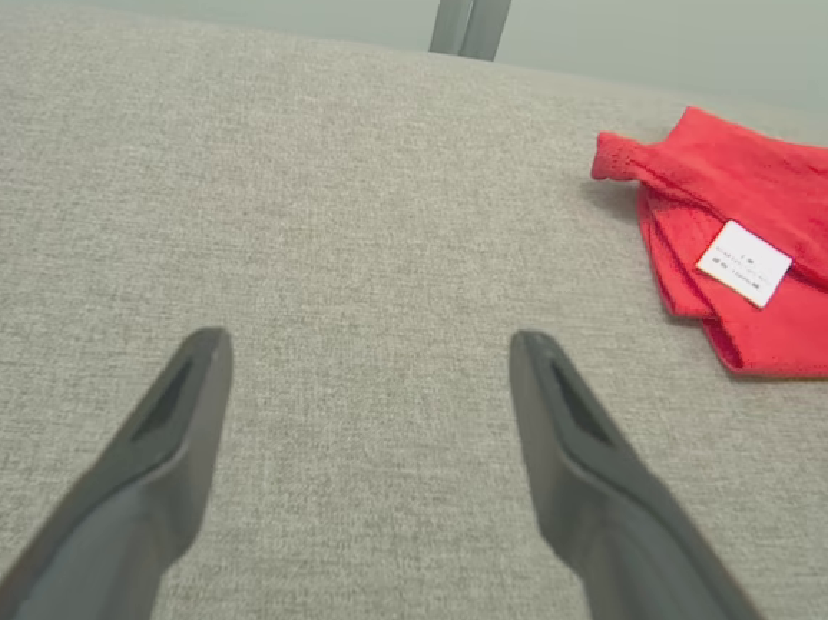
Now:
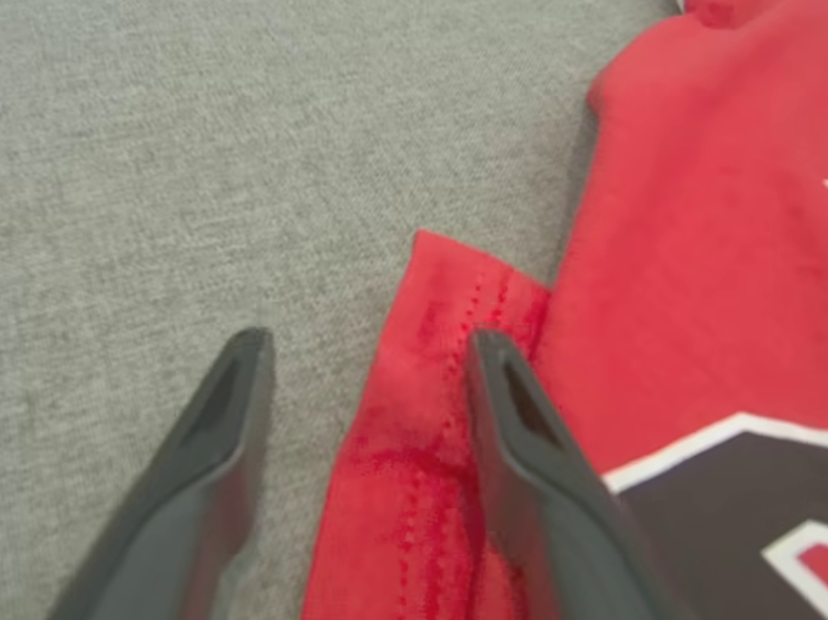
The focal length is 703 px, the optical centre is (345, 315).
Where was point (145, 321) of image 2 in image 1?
[566, 132]
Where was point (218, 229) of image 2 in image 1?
[588, 121]
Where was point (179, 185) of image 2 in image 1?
[573, 109]
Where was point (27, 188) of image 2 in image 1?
[520, 98]
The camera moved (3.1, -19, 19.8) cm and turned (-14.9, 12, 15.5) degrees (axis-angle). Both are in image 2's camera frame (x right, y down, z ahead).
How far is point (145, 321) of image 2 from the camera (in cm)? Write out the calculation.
In image 1: (566, 132)
Lens distortion: small
Without the rotation = (566, 132) rotated by (14.9, -12, -15.5) degrees = (343, -109)
Disparity in y = -109 - 321 = -430 px
Pixels from centre = -109 - 315 = -424 px
Depth = (focal length · move down - pixels from centre · move ahead) / disparity = (703 · (-19) - (-424) · 19.8) / (-430) = (-13357 - (-8395.2)) / (-430) = -4961.8 / (-430) = 11.5 cm
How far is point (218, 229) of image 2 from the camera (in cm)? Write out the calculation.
In image 1: (588, 121)
Lens distortion: small
Without the rotation = (588, 121) rotated by (14.9, -12, -15.5) degrees = (363, -126)
Disparity in y = -126 - 229 = -355 px
Pixels from centre = -126 - 315 = -441 px
Depth = (focal length · move down - pixels from centre · move ahead) / disparity = (703 · (-19) - (-441) · 19.8) / (-355) = (-13357 - (-8731.8)) / (-355) = -4625.2 / (-355) = 13.0 cm
